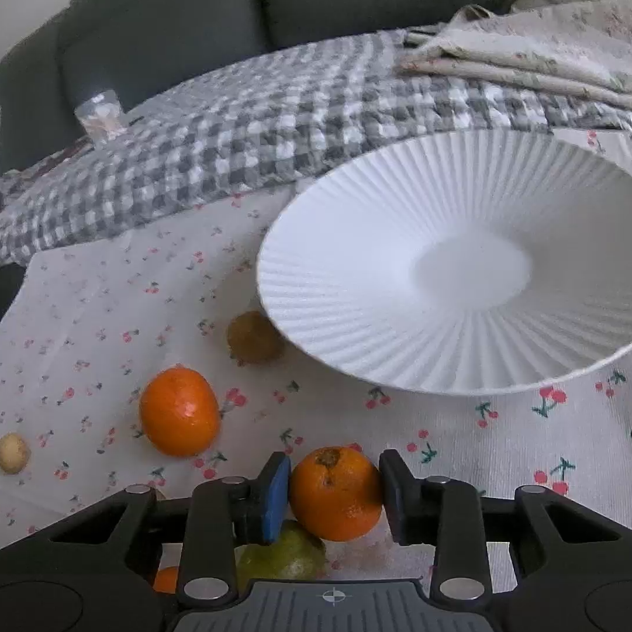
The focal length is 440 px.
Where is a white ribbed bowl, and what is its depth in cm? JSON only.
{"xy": [459, 262], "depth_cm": 23.3}
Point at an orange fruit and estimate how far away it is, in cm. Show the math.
Location: (335, 494)
Edges: (335, 446), (335, 541)
Size in pixels = 541 - 446 = 95 px
Real size ~ 2.9 cm
Depth = focal length * real size / size in pixels = 440 * 2.9 / 95 = 13.4 cm
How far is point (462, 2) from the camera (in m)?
0.54
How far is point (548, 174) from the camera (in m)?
0.23
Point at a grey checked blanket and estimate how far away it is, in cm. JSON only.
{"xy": [283, 117], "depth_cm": 35.7}
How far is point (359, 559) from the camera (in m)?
0.15
